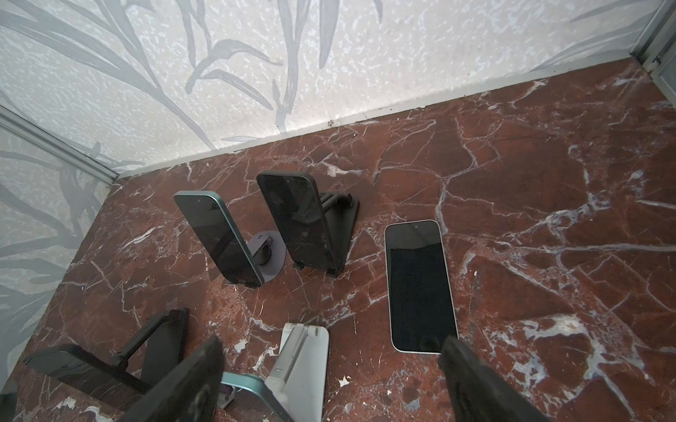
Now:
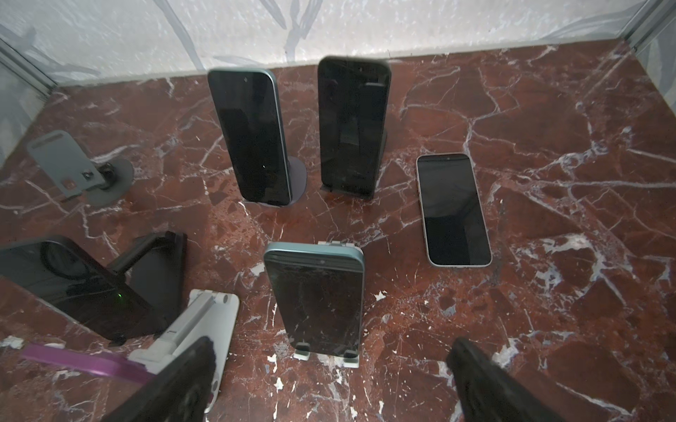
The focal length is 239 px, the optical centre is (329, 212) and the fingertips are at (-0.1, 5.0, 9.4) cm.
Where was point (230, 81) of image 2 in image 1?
[190, 202]
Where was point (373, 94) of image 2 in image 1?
[308, 191]
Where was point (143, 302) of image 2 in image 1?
[140, 384]
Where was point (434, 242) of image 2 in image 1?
[398, 323]
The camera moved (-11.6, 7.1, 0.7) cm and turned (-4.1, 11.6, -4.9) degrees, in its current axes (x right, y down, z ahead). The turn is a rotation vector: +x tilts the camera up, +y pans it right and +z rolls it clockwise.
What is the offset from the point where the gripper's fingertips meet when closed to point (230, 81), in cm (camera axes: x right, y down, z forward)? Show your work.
Same point in image 1: (190, 202)
Lens distortion: small
Corrected for the turn = (190, 202) rotated by (4.1, -11.6, 4.9) degrees = (116, 166)
Disparity in x = 116 − 230 = -114 px
Pixels from centre = 116 − 329 = -213 px
Depth = (focal length × move right − pixels from centre × move ahead) ÷ disparity = (239 × (-11.6) − (-213) × 0.7) ÷ (-114) = (-2772.4 − (-149.1)) ÷ (-114) = -2623.3 ÷ (-114) = 23.0 cm
Right of the camera ≈ -9.6 cm
Down from the camera ≈ -11.8 cm
From the fingertips = (right, down, depth) − fingertips = (-9.6, -11.8, 23.0) − (-0.1, 5.0, 9.4) = (-9.5, -16.8, 13.6) cm
Between the fingers? no
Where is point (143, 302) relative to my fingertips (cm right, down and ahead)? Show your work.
Same point in image 1: (140, 384)
Lens distortion: small
Corrected for the turn = (140, 384) rotated by (4.1, -11.6, 4.9) degrees = (41, 371)
Disparity in x = 41 − 143 = -102 px
Pixels from centre = 41 − 329 = -288 px
Depth = (focal length × move right − pixels from centre × move ahead) ÷ disparity = (239 × (-11.6) − (-288) × 0.7) ÷ (-102) = (-2772.4 − (-201.6)) ÷ (-102) = -2570.8 ÷ (-102) = 25.2 cm
Right of the camera ≈ -19.7 cm
Down from the camera ≈ 8.9 cm
From the fingertips = (right, down, depth) − fingertips = (-19.7, 8.9, 25.2) − (-0.1, 5.0, 9.4) = (-19.6, 3.9, 15.8) cm
Between the fingers? no
